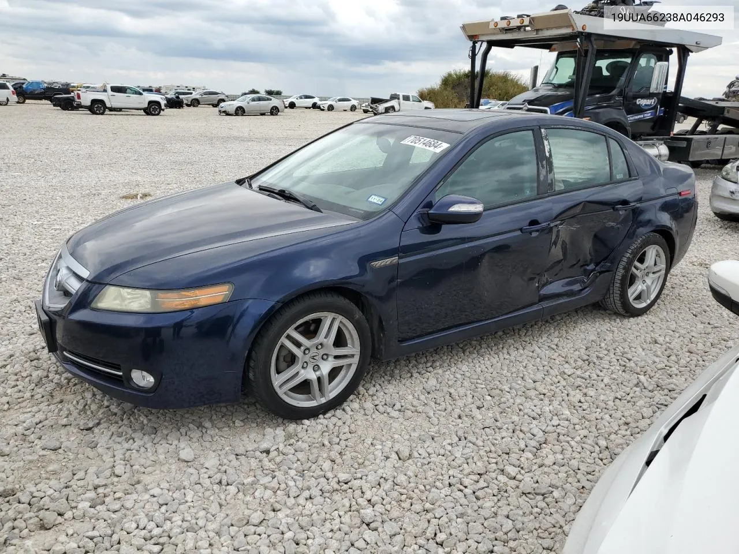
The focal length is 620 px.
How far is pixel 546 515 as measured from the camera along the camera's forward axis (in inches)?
106

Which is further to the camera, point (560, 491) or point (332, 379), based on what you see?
point (332, 379)

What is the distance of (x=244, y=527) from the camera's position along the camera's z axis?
2543 mm

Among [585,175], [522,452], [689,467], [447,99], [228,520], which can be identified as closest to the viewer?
[689,467]

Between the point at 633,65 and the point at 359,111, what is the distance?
36.8 m

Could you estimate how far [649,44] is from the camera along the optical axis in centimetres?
1047

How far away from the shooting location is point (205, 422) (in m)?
3.26

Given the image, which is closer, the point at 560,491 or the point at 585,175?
the point at 560,491

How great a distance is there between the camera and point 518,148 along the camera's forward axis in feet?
12.9

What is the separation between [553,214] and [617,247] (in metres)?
0.81

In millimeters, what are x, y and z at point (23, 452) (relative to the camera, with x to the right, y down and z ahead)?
(-1651, 837, 2963)

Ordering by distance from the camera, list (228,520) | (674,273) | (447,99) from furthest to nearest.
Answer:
(447,99) → (674,273) → (228,520)

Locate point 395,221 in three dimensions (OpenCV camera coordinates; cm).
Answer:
(14, -30, 332)

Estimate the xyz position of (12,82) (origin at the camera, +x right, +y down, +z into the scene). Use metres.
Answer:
(-26.02, -14.15, 45.19)

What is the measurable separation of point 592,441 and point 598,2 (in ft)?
30.2

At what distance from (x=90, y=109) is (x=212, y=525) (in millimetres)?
33317

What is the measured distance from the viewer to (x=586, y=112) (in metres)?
9.84

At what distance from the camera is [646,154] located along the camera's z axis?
15.6 ft

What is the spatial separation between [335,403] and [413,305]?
2.22ft

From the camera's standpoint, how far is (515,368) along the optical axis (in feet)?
13.0

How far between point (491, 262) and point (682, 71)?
9.79 m

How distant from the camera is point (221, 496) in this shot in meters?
2.73

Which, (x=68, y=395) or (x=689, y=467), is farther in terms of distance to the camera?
(x=68, y=395)
